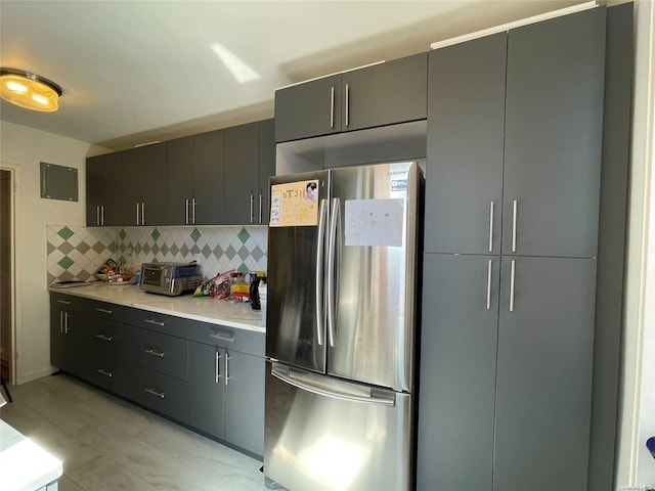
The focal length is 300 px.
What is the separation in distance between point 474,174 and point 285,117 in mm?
1068

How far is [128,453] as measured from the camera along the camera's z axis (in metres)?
1.92

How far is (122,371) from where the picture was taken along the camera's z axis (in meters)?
2.42

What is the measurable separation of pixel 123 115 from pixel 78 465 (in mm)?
2527

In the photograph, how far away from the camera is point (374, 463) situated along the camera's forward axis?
53.3 inches

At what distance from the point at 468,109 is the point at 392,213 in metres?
0.53

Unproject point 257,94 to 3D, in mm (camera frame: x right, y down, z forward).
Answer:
(-498, -1073, 2125)

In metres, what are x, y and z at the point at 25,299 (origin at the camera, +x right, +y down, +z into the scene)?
(-2.83, 0.50, 2.79)

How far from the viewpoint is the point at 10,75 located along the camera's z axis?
180cm

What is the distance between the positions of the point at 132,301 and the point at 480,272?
2.49m

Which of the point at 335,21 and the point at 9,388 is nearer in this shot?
the point at 335,21

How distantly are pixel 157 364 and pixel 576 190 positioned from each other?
269 centimetres

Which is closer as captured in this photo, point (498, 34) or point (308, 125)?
point (498, 34)

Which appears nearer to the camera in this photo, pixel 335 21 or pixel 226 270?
pixel 335 21

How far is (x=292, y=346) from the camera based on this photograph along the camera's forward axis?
154cm

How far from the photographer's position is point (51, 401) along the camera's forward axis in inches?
98.5

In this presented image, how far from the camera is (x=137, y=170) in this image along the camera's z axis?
2.85 meters

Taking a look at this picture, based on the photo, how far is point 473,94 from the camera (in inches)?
49.1

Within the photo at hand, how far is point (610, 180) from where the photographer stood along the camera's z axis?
107 cm

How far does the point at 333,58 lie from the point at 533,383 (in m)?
1.83

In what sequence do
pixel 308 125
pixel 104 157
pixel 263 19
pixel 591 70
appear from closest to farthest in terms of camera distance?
pixel 591 70
pixel 263 19
pixel 308 125
pixel 104 157

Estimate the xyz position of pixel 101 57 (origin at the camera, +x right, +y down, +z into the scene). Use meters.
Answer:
(-1.28, -1.06, 1.69)

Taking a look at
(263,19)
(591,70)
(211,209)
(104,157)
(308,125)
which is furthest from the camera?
(104,157)
